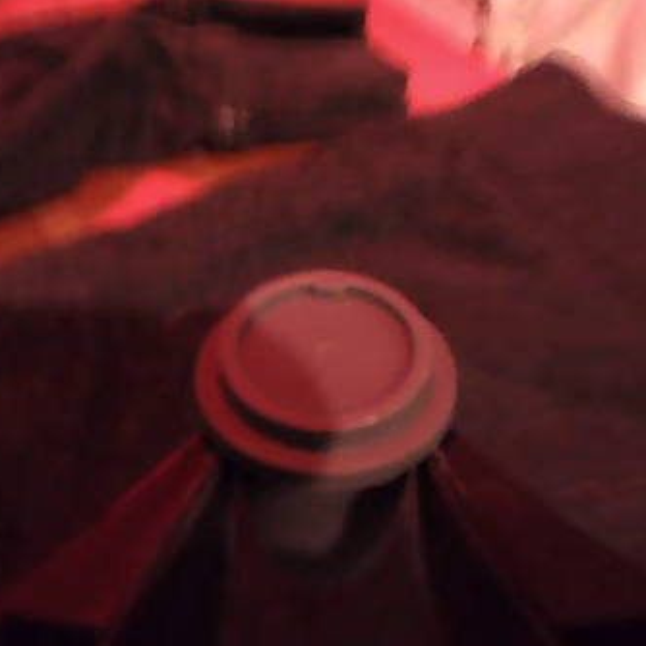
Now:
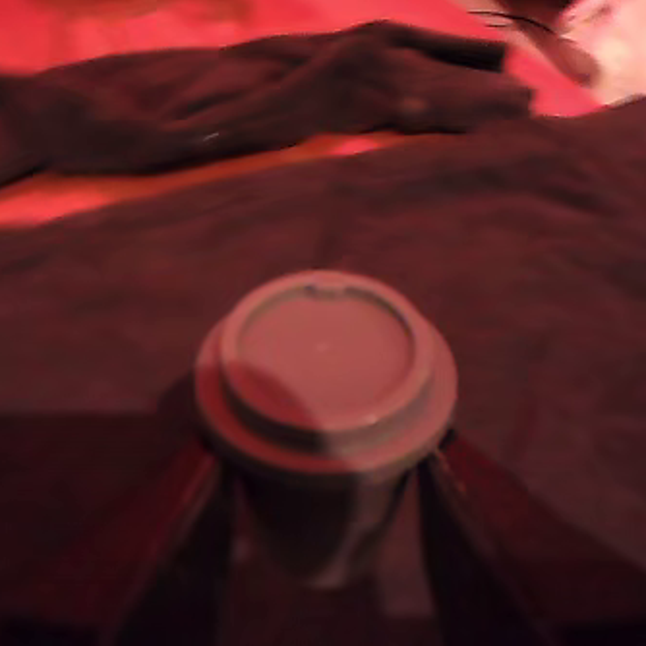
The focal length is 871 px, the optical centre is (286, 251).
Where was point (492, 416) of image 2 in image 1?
out of view
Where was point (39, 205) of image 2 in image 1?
out of view
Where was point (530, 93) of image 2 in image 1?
[403, 73]
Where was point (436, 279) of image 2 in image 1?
hidden
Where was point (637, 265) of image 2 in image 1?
[578, 356]
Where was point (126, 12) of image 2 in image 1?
out of view
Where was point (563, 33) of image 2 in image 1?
out of view
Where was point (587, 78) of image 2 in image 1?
[476, 7]
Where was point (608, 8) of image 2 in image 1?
out of view
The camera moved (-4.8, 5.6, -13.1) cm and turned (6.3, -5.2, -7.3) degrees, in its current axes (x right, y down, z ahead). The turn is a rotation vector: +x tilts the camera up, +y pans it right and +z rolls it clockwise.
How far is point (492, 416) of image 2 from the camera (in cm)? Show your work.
Match in image 1: out of view, so can't triangulate
Depth ≈ 28.0 cm
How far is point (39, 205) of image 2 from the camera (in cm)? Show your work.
Match in image 1: out of view, so can't triangulate
Depth ≈ 34.9 cm
